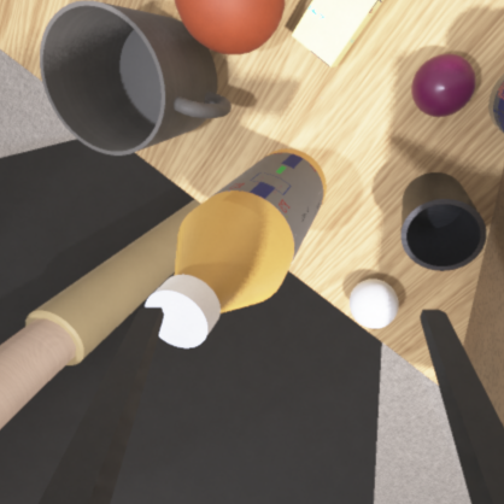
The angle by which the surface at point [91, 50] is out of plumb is 1°.
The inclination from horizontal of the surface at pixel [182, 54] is 89°.
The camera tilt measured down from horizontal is 55°.
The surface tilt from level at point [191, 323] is 0°.
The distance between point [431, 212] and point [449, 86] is 4 in.
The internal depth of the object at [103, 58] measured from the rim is 3 in.
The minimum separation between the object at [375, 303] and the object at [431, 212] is 2 in.
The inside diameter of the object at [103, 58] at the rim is 4 in.
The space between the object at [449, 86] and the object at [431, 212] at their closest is 2 in.
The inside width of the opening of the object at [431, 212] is 2 in.
